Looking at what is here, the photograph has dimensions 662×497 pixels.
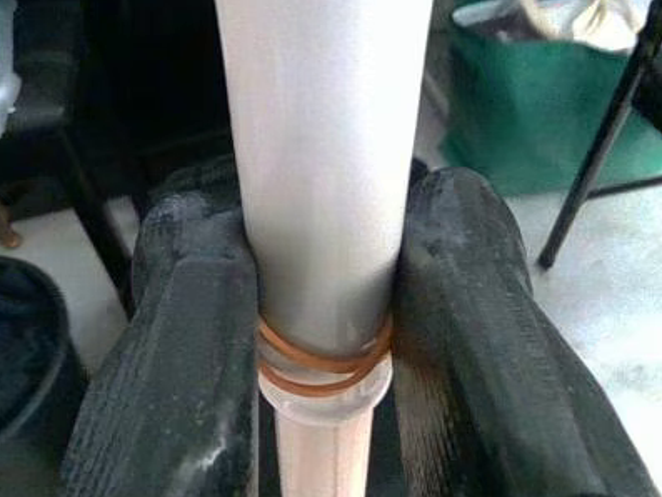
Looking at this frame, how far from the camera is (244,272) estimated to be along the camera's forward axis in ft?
0.262

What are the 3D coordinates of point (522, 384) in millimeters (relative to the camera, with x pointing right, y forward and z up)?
(17, 64, -12)

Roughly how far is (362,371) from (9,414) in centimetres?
66.8

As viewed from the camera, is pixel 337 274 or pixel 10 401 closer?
pixel 337 274

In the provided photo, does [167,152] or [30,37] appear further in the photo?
[167,152]

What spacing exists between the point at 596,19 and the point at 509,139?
0.210m

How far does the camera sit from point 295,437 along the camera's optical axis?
11.9cm

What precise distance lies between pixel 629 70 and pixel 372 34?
69.5 centimetres

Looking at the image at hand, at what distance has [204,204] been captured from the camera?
0.315 ft

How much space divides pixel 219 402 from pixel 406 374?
32 millimetres

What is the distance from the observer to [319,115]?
69mm

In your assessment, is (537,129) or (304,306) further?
(537,129)

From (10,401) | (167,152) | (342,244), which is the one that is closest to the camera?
(342,244)

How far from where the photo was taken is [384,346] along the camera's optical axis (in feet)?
0.320

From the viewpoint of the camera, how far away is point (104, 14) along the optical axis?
0.832m

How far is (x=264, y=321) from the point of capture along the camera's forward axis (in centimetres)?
9.6

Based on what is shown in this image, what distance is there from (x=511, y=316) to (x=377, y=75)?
27mm

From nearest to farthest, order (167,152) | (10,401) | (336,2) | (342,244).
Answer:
(336,2) → (342,244) → (10,401) → (167,152)

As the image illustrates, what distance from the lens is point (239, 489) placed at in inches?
2.44

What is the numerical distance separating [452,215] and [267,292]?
26 millimetres

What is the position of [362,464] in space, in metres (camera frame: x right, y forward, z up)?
(0.006, 0.132, -0.040)

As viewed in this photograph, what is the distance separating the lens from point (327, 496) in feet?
0.441

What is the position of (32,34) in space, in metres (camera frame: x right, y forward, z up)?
(-0.324, 0.698, 0.233)
